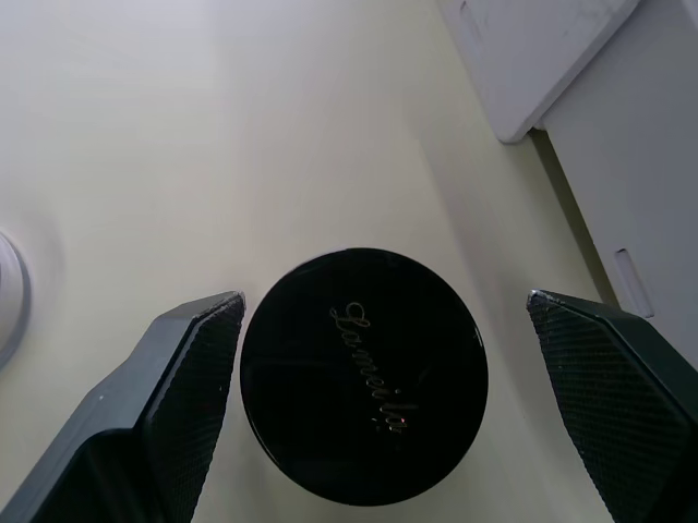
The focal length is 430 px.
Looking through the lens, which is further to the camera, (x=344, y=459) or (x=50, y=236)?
(x=50, y=236)

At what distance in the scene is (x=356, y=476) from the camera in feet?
0.245

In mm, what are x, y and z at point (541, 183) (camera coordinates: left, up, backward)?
(-67, 27, -150)

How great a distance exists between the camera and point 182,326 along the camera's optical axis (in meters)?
0.071

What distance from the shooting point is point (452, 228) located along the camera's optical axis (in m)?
0.139

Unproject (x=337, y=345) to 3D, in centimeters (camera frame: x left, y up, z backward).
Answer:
(0.2, -1.6, -7.9)

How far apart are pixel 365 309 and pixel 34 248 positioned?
0.331 ft

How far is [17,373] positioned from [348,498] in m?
0.091

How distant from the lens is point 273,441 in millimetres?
76

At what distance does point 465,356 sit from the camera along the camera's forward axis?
7.9 centimetres

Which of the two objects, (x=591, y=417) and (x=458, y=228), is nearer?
(x=591, y=417)

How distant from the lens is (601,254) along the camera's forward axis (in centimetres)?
12.5

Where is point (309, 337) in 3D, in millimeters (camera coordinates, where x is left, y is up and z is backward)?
(7, -14, -79)

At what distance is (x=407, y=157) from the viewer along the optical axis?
0.482 ft

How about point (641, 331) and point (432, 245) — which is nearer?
point (641, 331)

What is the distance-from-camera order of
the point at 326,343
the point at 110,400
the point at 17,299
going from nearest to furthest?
the point at 110,400 → the point at 326,343 → the point at 17,299

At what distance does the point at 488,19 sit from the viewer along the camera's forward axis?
0.456 feet

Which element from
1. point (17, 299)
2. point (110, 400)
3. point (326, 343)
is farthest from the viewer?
point (17, 299)

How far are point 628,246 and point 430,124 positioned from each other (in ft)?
0.247

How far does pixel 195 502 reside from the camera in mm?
68

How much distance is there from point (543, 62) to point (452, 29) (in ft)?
0.183

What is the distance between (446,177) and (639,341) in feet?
0.298
